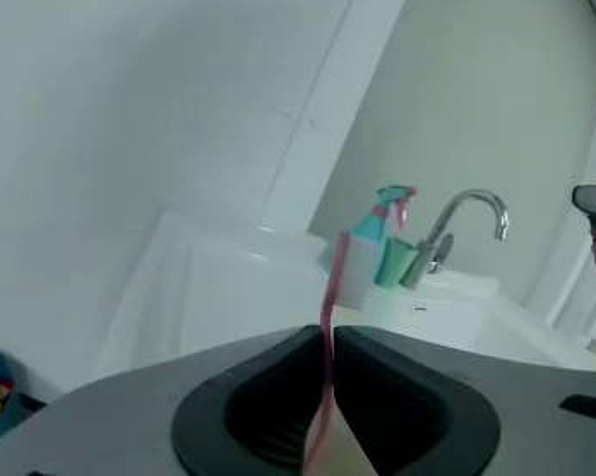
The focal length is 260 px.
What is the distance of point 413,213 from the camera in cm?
71.7

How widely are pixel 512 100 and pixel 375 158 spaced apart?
0.618 meters

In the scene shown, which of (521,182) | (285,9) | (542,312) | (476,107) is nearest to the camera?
(285,9)

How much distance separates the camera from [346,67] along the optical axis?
1.263ft

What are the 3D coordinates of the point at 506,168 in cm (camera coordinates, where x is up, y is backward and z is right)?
(23.5, -75.3, 76.1)

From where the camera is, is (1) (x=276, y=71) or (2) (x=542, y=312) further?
(2) (x=542, y=312)

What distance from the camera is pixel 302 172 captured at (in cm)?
44.5

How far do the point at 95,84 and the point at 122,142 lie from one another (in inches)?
4.19

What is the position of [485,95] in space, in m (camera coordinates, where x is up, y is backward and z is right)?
(0.443, -0.621, 0.597)

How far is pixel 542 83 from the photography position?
0.655 m

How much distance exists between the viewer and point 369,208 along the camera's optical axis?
2.213ft

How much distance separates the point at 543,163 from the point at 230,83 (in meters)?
1.253

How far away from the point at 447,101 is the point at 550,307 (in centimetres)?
134.6

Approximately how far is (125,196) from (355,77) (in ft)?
1.471

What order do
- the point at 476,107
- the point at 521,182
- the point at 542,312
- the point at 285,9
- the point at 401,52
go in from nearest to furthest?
the point at 285,9, the point at 401,52, the point at 476,107, the point at 521,182, the point at 542,312

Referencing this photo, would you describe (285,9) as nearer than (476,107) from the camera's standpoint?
Yes

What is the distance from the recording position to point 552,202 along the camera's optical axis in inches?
36.29

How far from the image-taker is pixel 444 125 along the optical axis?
0.631 m

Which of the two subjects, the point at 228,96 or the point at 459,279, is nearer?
the point at 228,96

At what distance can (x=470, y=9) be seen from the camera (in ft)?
1.638

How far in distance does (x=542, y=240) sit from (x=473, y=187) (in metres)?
0.722

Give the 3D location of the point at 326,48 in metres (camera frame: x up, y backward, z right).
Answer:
(0.319, -0.365, 0.044)

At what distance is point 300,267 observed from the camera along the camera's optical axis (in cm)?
47.9
